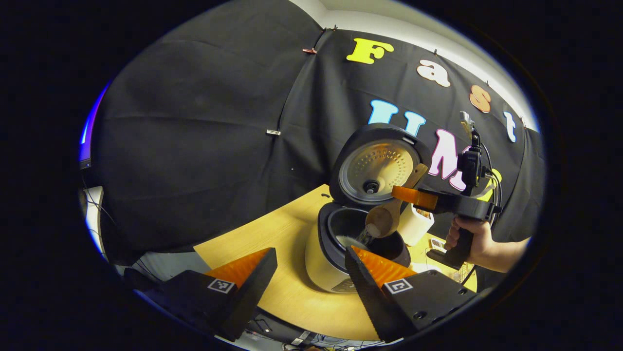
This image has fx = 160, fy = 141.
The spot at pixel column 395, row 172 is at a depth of 0.346 m.
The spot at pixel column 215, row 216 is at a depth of 0.725 m.
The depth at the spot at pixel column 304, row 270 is 0.318 m.
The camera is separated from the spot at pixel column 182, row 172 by 0.485 m.
